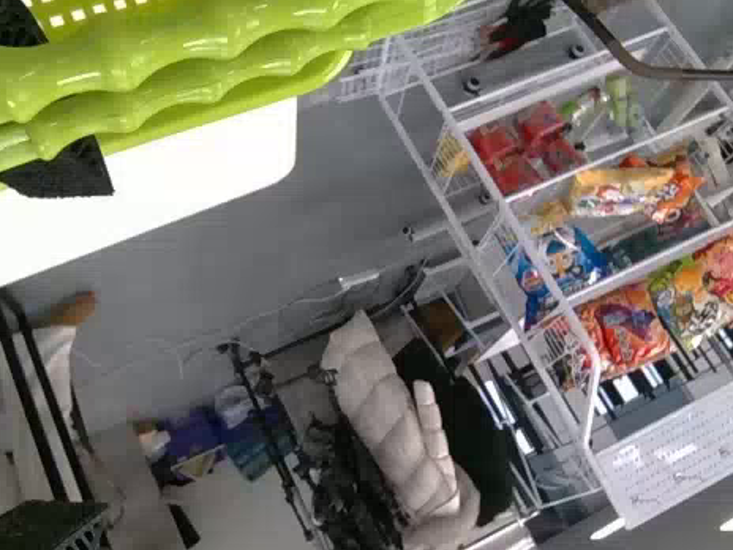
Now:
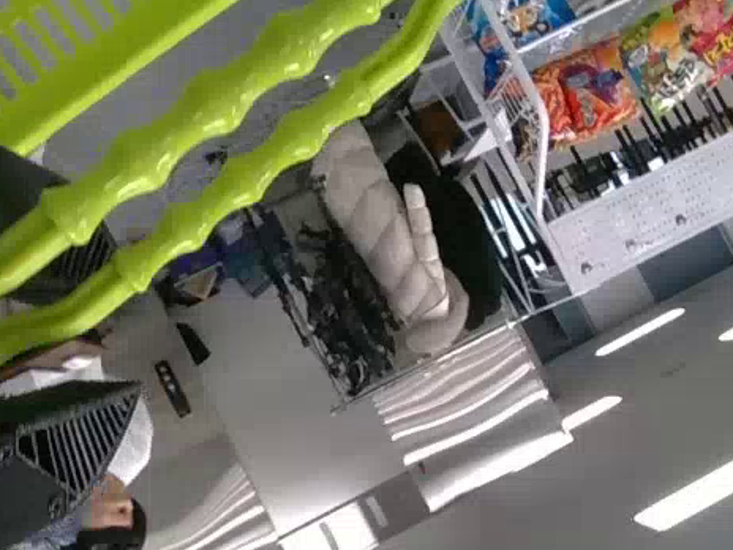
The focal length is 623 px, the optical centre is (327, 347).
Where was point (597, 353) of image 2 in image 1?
[592, 537]
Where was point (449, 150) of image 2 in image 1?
[453, 346]
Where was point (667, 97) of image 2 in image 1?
[696, 334]
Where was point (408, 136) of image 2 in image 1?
[413, 333]
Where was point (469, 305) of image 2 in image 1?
[481, 503]
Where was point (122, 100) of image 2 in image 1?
[150, 299]
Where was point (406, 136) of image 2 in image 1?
[411, 332]
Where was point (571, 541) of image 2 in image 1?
out of view
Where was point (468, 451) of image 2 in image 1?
out of view
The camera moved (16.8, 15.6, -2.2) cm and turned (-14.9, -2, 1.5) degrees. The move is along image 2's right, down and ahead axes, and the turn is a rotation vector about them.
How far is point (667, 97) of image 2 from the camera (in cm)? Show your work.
Same point in image 1: (696, 334)
Lens distortion: small
Without the rotation = (696, 334) rotated by (14.9, 2, -1.5) degrees = (740, 154)
Shift in x = 740 − 667 = 73 px
Pixels from centre = 740 − 327 = 413 px
Depth = (focal length × move right − pixels from centre × move ahead) ÷ shift = (623 × 16.8 − 413 × (-2.2)) ÷ 73 = (10466.4 − (-908.6)) ÷ 73 = 11375 ÷ 73 = 155.8 cm
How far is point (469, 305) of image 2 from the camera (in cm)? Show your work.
Same point in image 1: (481, 503)
Lens distortion: small
Without the rotation = (481, 503) rotated by (14.9, 2, -1.5) degrees = (501, 334)
Shift in x = 501 − 469 = 32 px
Pixels from centre = 501 − 327 = 174 px
Depth = (focal length × move right − pixels from centre × move ahead) ÷ shift = (623 × 16.8 − 174 × (-2.2)) ÷ 32 = (10466.4 − (-382.8)) ÷ 32 = 10849.2 ÷ 32 = 339.0 cm
